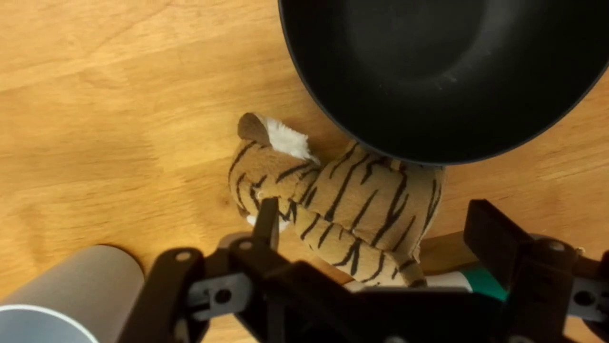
Depth-wise, which is further back, the spot at pixel (181,293) or the green cap located at (485,284)?
[a] the spot at pixel (181,293)
[b] the green cap located at (485,284)
b
Depth-wise, which is further back, the white cup located at (85,290) or the spot at pixel (567,167)?
[a] the white cup located at (85,290)
[b] the spot at pixel (567,167)
b
Depth-wise, which is further back, the black bowl located at (405,109) or the spot at pixel (419,171)?
[a] the black bowl located at (405,109)
[b] the spot at pixel (419,171)
a
Depth-wise, which is further back, the spot at pixel (71,252) or the spot at pixel (520,39)?
[a] the spot at pixel (520,39)
[b] the spot at pixel (71,252)
b
